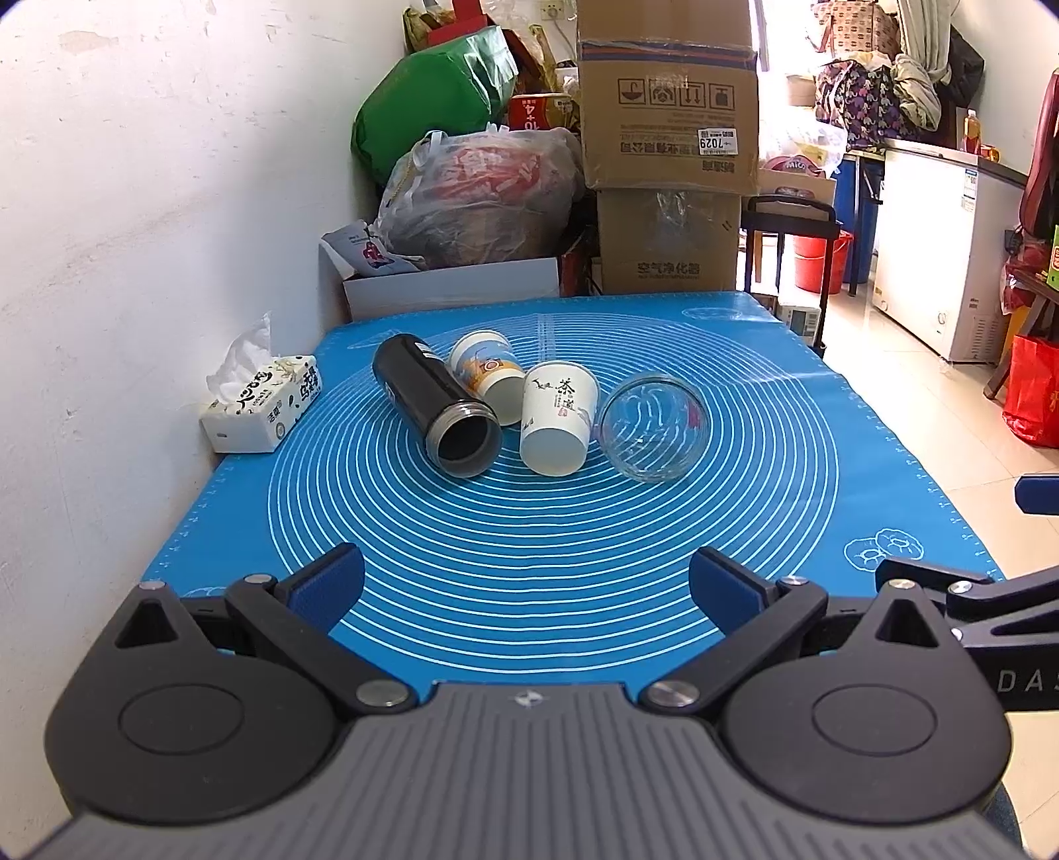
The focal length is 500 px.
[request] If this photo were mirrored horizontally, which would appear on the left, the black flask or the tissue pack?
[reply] the black flask
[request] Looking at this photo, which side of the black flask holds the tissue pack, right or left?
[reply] left
